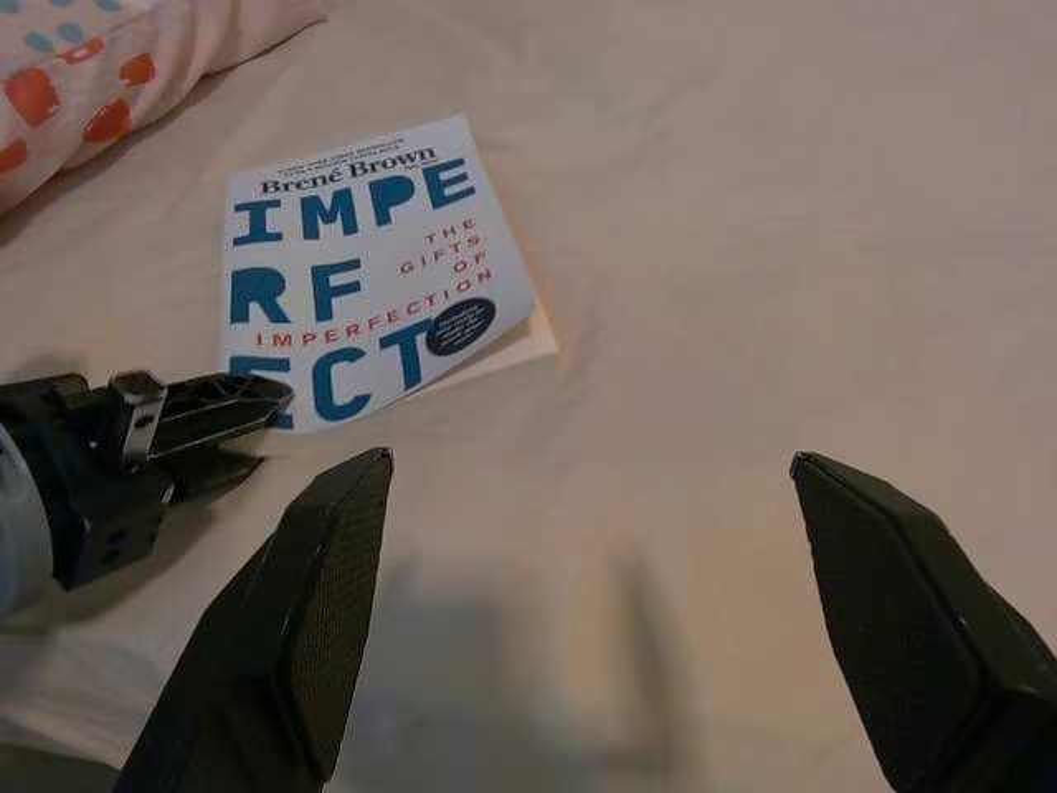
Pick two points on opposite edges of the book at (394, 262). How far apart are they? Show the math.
Physical size ≈ 13.5 cm
Endpoints: (223, 321), (506, 225)
Size in the image = √((506 - 223)² + (321 - 225)²) = 299 px
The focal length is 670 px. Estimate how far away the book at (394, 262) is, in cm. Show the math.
Depth = focal length × physical size / size in the image = 670 × 13.5 / 299 = 30.3 cm
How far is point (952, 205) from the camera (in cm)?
30.1
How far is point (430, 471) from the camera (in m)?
0.24
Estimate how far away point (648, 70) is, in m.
0.41
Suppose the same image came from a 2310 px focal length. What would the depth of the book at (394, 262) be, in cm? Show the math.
Depth = focal length × physical size / size in the image = 2310 × 13.5 / 299 = 104.3 cm
